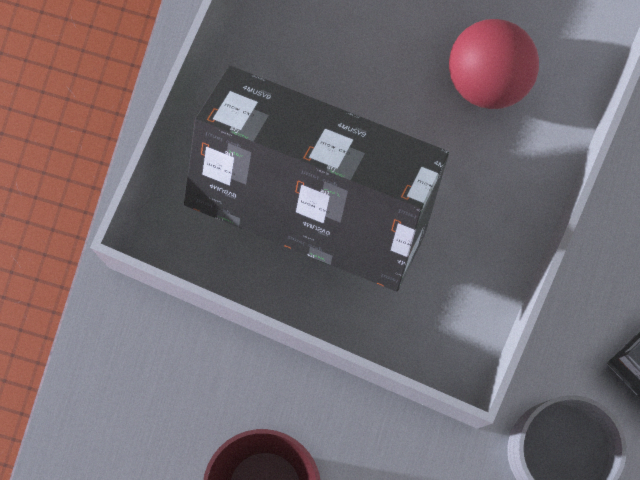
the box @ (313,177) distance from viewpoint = 1.23 metres
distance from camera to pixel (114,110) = 2.01 metres
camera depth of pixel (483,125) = 1.39 metres
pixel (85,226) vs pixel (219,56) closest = pixel (219,56)
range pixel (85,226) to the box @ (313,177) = 0.81 metres
